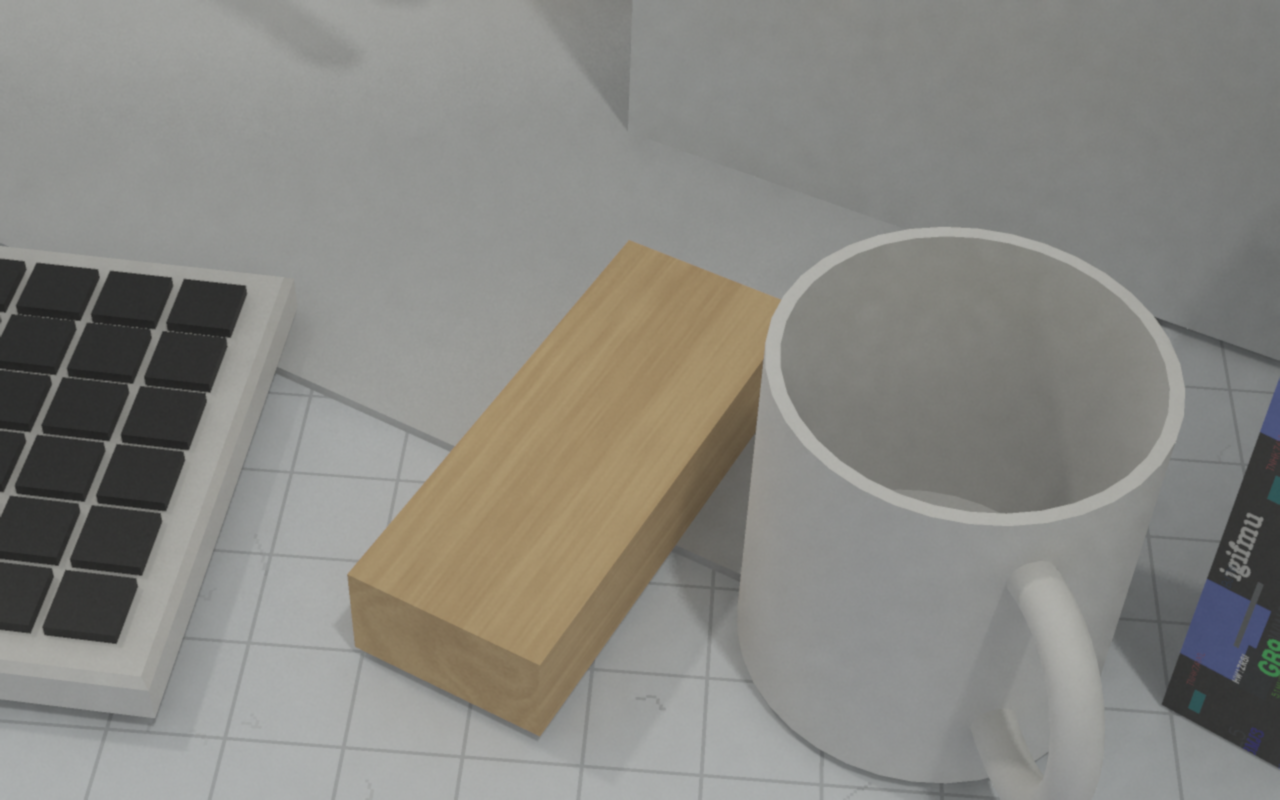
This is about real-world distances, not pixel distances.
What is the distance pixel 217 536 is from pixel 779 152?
0.19m

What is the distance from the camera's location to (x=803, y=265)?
561 mm

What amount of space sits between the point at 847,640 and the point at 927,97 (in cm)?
17.5

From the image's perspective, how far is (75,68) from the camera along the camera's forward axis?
2.001 ft

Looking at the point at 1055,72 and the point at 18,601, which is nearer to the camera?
the point at 18,601

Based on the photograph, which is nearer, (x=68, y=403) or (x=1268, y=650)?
(x=1268, y=650)

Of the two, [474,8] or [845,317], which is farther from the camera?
[474,8]

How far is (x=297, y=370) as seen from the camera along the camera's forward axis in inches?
20.79

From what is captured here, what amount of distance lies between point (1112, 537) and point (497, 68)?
0.921 ft

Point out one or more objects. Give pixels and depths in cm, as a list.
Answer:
- mug (970, 426): 48.3 cm

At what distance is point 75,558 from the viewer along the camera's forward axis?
462 millimetres

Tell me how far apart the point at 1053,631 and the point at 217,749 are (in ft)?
0.60

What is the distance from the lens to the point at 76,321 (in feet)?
1.70

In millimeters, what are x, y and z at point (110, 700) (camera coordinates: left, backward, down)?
(114, -449, 64)

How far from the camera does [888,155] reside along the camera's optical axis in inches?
21.99

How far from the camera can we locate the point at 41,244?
0.56m

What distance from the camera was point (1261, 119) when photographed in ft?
1.63

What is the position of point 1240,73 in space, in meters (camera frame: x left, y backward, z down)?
(-0.141, -0.492, -0.077)
